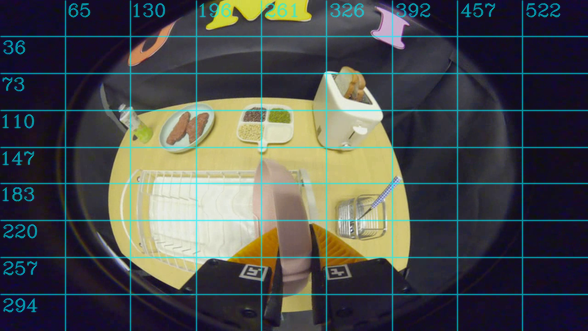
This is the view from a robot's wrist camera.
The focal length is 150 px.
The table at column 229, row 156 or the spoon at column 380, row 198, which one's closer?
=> the spoon
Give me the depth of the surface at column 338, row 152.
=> 16.3 inches
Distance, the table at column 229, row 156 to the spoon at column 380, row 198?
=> 14.3 inches
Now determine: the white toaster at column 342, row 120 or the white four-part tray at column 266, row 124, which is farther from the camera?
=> the white four-part tray
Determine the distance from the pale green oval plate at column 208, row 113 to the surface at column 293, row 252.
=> 19.4 inches
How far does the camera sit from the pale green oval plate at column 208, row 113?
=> 14.9 inches
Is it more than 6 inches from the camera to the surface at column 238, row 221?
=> yes
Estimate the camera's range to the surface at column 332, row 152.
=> 16.1 inches
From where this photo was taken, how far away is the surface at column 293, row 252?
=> 3.4 inches
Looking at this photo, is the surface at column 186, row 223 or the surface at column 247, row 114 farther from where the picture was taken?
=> the surface at column 247, row 114
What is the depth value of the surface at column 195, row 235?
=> 9.6 inches
